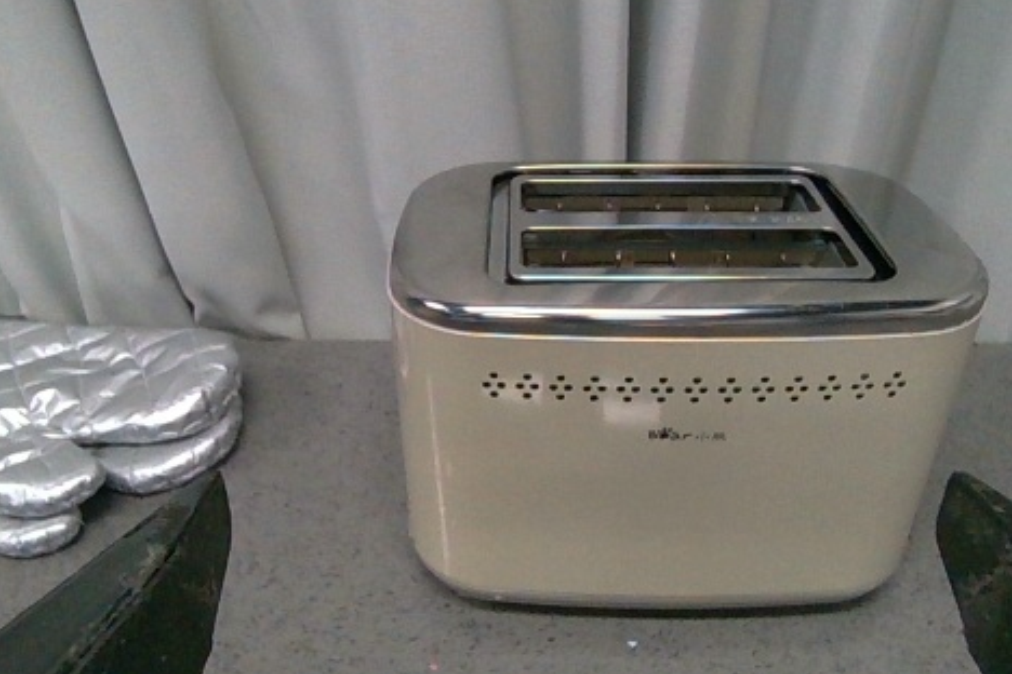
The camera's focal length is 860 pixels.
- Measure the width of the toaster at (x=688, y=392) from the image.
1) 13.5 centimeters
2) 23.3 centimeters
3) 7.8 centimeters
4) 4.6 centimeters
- 2
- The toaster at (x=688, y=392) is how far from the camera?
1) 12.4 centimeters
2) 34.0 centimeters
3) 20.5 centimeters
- 2
